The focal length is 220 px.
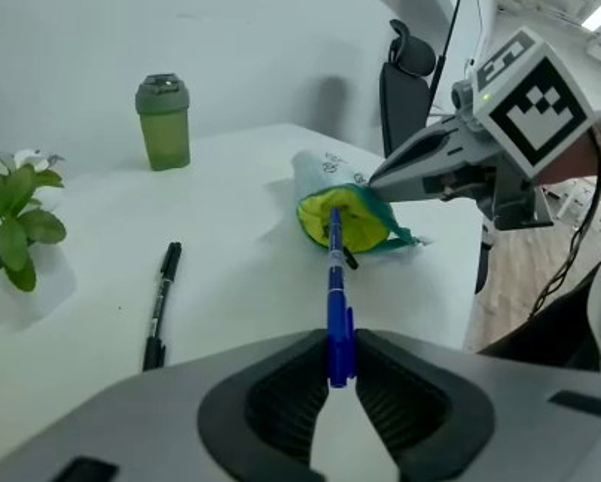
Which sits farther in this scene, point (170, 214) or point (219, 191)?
point (219, 191)

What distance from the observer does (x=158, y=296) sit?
0.18 meters

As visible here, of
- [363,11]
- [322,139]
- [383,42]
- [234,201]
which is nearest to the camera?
[234,201]

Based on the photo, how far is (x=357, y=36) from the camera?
0.72 metres

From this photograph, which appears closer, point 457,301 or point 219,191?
point 457,301

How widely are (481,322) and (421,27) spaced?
1912 millimetres

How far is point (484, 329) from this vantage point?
3.077ft

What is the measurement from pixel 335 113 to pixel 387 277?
0.94 m

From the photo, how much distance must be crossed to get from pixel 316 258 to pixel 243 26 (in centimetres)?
64.0

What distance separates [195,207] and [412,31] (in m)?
1.63

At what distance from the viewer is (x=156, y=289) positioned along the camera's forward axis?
7.52 inches

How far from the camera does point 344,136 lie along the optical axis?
1.07 m

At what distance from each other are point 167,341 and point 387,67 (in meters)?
0.77

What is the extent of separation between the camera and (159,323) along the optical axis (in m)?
0.16

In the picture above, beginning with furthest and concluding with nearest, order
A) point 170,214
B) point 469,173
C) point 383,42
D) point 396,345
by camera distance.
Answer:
point 383,42 → point 170,214 → point 469,173 → point 396,345

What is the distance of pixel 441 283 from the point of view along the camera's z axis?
0.703 feet

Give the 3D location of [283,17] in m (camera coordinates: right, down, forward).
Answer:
(-0.080, -0.657, 0.489)

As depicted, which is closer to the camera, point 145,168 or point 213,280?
point 213,280

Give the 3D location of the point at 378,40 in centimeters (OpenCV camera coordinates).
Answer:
(34.8, -98.5, 81.0)

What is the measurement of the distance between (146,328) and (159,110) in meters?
0.30

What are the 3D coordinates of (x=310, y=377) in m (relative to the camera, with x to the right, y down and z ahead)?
(0.003, 0.059, 0.091)

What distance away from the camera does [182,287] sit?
0.20 m

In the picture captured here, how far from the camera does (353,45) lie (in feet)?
2.41
